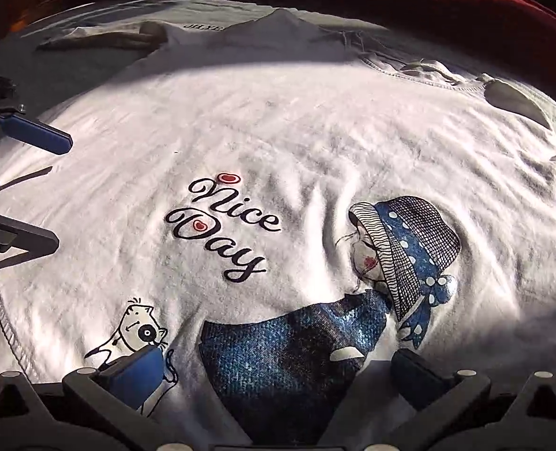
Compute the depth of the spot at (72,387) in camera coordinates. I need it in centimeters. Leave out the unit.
7.0
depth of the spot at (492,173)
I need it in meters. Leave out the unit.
0.221
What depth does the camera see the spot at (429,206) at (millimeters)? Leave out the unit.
196
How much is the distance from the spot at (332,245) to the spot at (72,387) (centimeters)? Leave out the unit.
13.6
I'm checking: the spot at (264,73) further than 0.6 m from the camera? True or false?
false
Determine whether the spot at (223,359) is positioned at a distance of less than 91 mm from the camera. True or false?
false
